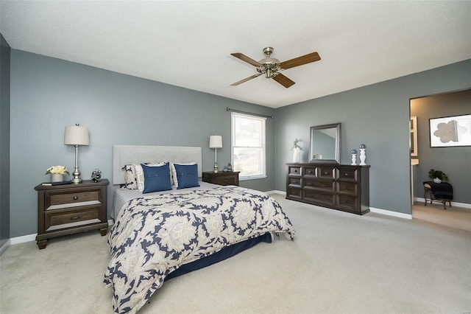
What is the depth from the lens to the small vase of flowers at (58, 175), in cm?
285.2
